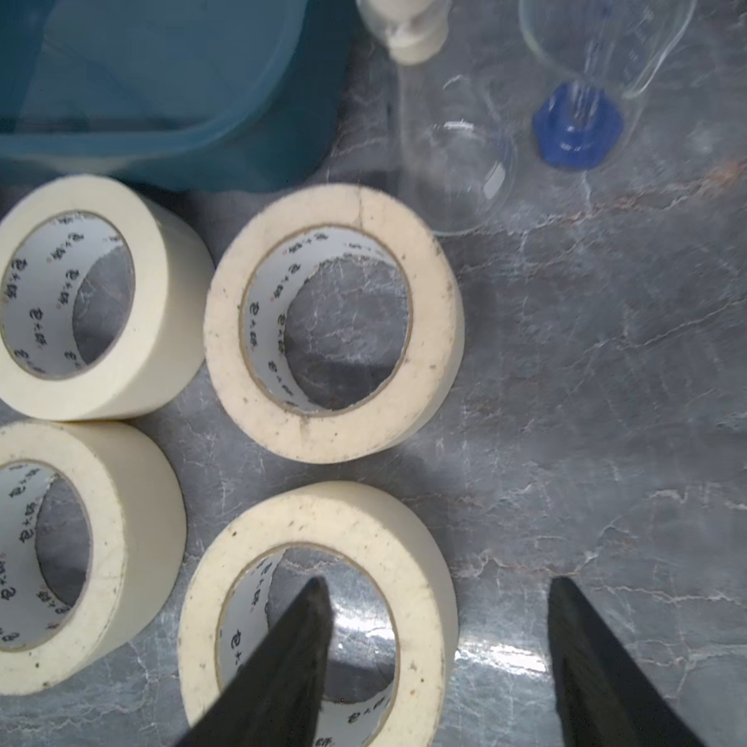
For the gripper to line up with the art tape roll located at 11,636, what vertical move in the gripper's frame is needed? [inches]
In the tool frame, the up-or-down offset from the tool line to the art tape roll located at 11,636 is 4.5 inches down.
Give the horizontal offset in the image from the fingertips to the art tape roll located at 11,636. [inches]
Lining my fingers up with the art tape roll located at 11,636 takes a sideways move of 8.2 inches to the left.
